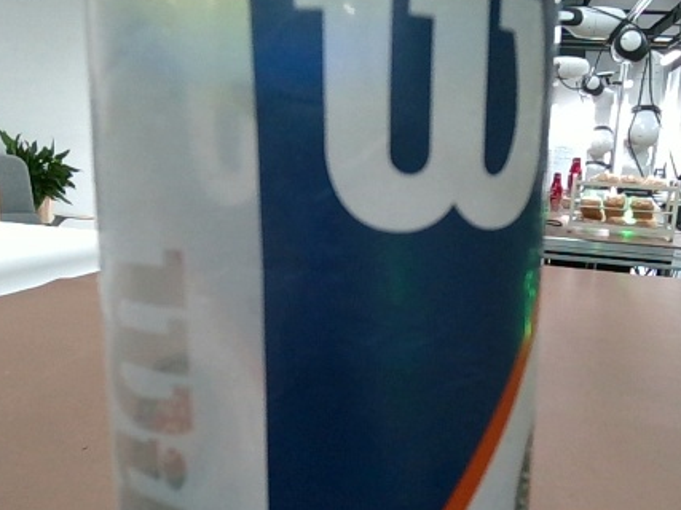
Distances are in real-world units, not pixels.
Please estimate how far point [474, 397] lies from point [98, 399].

About 16.4 in.

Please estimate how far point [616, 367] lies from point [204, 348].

About 22.1 in.

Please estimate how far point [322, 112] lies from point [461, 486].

About 2.0 in.

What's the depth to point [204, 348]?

About 3.1 in.

